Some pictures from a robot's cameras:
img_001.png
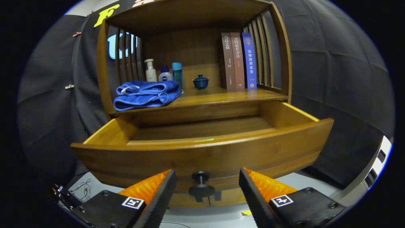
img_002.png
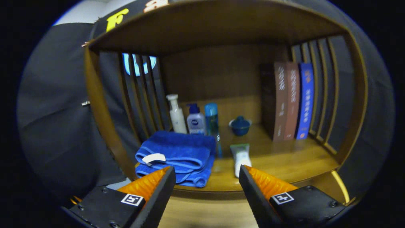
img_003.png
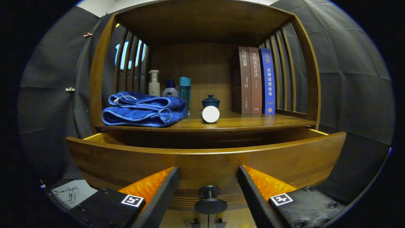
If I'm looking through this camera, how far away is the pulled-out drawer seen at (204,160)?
5.2 inches
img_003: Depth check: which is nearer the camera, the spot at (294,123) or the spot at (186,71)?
the spot at (294,123)
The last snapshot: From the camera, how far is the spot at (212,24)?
14.3 inches
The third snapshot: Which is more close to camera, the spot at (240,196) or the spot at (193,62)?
the spot at (240,196)
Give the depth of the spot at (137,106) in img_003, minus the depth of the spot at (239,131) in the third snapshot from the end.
-5.7 inches
